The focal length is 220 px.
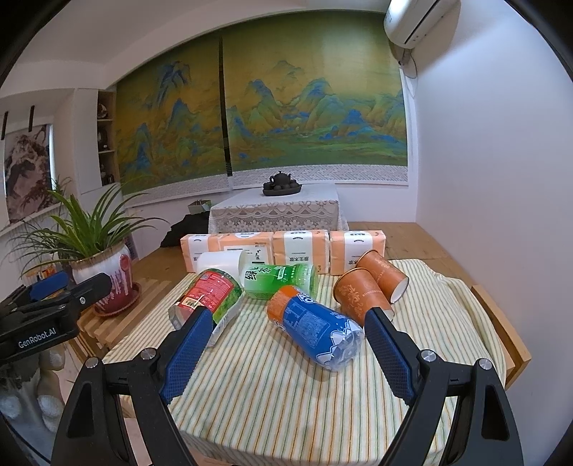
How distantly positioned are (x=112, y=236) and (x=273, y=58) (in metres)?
1.820

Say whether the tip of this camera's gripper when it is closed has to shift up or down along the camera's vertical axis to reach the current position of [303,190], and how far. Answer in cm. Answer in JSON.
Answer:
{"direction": "up", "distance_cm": 40.9}

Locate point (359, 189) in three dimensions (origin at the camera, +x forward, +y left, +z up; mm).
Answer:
(1670, -577, 470)

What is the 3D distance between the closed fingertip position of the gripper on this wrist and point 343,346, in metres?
0.129

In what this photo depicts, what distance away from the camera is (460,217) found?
97.6 cm

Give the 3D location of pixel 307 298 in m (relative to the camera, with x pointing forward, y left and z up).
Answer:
(0.287, -0.027, -0.066)

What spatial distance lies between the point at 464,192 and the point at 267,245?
1.159 meters

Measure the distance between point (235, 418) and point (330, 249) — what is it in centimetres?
33.8

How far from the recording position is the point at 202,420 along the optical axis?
0.177 m

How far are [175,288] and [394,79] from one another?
6.514 feet

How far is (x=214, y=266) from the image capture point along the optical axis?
1.328 ft

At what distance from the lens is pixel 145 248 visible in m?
2.264

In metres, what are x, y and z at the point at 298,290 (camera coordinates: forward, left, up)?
(0.306, -0.015, -0.058)

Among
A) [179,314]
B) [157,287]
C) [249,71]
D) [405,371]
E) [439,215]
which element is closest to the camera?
[405,371]

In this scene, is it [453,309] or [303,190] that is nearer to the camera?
[453,309]

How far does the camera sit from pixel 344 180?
1665 millimetres

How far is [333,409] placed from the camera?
0.190 metres

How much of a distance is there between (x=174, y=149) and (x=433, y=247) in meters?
2.287

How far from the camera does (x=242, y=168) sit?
175.8 centimetres

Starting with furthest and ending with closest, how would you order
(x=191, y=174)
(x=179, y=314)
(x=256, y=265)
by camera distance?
(x=191, y=174), (x=256, y=265), (x=179, y=314)

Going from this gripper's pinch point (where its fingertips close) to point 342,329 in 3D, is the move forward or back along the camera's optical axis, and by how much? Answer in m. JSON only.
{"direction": "forward", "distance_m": 0.093}

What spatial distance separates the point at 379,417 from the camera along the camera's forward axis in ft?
0.552

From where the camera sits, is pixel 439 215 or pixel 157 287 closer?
pixel 157 287

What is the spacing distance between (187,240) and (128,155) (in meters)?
2.302

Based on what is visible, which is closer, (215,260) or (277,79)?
(215,260)

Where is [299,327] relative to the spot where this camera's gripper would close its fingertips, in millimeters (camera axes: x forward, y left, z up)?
(123, -14, -57)

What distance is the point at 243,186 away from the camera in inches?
71.57
